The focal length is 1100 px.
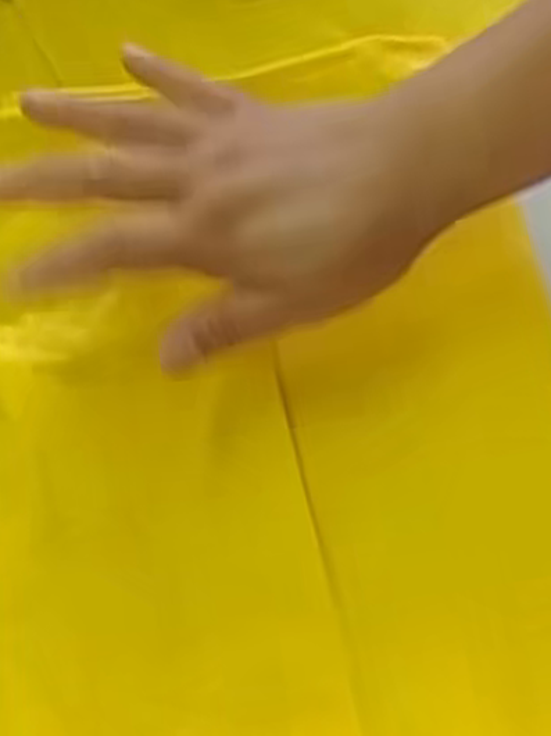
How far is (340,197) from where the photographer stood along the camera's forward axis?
37.4 cm

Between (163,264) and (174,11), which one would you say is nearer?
(163,264)

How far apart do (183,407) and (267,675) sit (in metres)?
0.098

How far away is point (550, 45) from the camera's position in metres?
0.363

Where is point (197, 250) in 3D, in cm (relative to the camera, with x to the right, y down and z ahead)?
(-2.7, -4.1, 37.5)

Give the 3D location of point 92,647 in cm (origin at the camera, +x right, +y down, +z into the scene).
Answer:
(-5.9, 8.9, 37.2)

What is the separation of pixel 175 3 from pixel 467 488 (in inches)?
12.85

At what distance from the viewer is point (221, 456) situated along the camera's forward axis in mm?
401

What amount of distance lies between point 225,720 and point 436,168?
191 mm

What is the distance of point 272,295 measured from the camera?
37.7 cm

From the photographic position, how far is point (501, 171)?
377 mm

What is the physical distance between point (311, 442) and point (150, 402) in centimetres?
6.1

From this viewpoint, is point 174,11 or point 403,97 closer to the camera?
point 403,97

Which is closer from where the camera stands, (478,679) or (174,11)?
(478,679)

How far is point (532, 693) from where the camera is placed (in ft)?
1.169

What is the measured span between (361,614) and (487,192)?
150mm

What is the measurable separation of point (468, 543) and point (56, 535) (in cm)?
14.2

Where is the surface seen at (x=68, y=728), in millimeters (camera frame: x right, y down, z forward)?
(-64, 111, 361)

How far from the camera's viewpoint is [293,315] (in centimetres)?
38.2

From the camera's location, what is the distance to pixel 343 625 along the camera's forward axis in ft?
1.222

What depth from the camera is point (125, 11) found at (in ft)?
1.883
